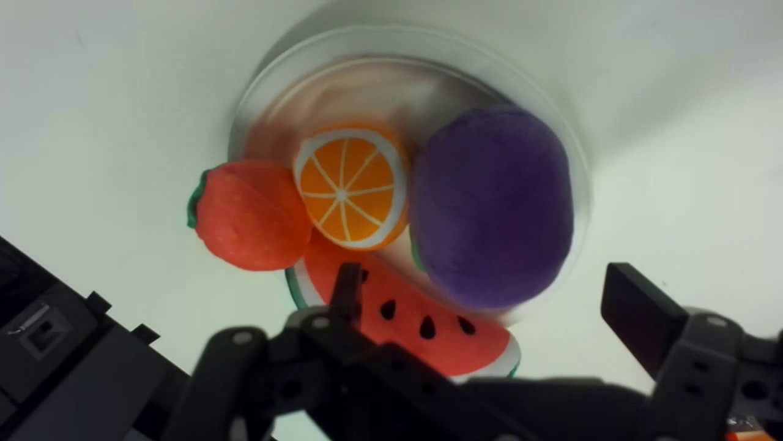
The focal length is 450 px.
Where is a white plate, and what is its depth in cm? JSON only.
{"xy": [391, 41], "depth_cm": 18.6}
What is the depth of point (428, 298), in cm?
23.6
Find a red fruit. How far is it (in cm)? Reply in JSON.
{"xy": [254, 215], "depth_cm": 18.8}
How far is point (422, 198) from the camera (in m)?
0.174
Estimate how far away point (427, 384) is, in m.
0.086
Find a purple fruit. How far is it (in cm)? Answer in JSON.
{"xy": [492, 209], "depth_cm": 15.9}
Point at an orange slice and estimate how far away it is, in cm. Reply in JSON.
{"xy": [342, 184], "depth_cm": 18.5}
